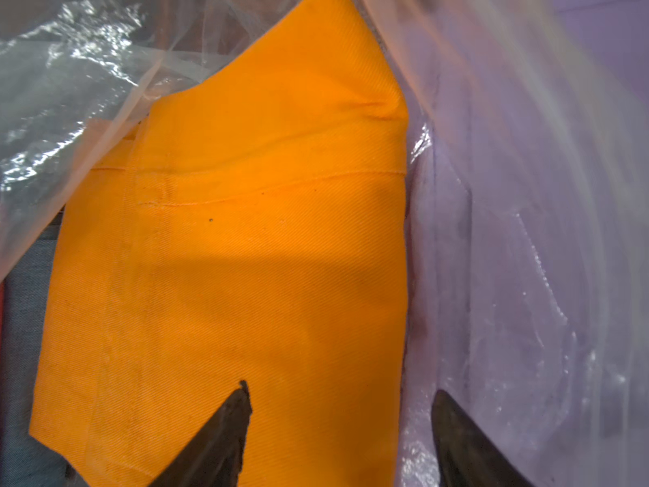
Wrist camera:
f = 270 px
- closest to lens, the surface at x=542, y=398 or the surface at x=29, y=273: The surface at x=542, y=398.
- closer one (the surface at x=539, y=367, the surface at x=485, y=447): The surface at x=485, y=447.
- the surface at x=326, y=169 z distance from camera: 13.2 cm.
- depth to the surface at x=344, y=148: 12.9 cm.
- distance from the surface at x=542, y=398 to the surface at x=485, y=447: 8.7 cm.
- lens-to-surface at x=475, y=396 distance: 13.2 cm.
- Euclidean distance the surface at x=326, y=169 to the surface at x=344, y=148: 1.2 cm.
